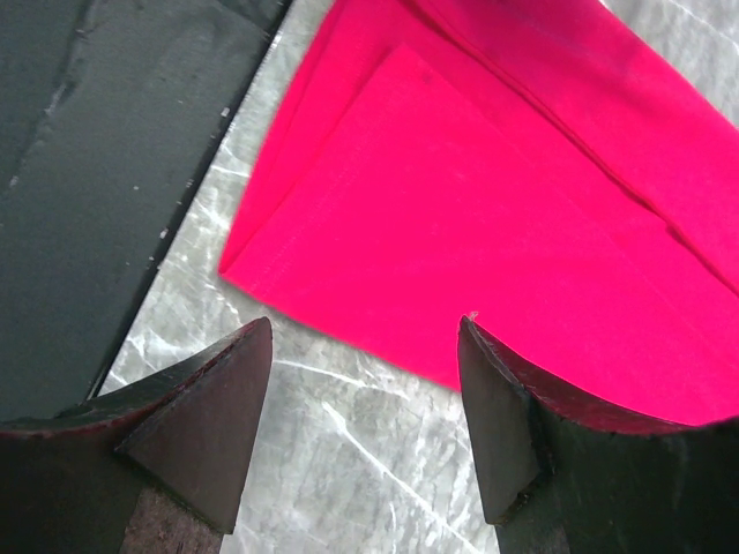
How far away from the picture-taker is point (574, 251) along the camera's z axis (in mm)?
277

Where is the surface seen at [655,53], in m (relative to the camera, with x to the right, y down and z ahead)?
(0.173, -0.138, 0.280)

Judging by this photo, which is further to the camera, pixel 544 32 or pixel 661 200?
pixel 661 200

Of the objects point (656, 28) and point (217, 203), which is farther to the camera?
point (656, 28)

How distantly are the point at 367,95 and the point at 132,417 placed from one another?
19.9cm

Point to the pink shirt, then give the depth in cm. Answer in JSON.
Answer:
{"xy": [485, 218], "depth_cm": 25.7}

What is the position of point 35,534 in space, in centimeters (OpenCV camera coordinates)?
(-4.1, 3.1, 5.4)

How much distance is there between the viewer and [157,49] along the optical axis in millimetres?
200

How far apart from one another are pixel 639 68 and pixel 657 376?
20.1cm

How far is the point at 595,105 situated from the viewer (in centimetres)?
27.0

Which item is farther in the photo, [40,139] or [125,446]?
[40,139]

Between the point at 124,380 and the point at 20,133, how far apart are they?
0.382ft

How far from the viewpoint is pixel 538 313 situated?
0.275 m

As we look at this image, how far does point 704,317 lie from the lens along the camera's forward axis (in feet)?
1.032

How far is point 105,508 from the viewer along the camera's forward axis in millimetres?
63

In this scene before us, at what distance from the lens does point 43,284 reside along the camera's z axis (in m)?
0.199

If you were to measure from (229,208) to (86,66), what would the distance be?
0.270 feet

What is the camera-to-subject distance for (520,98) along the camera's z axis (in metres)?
0.255
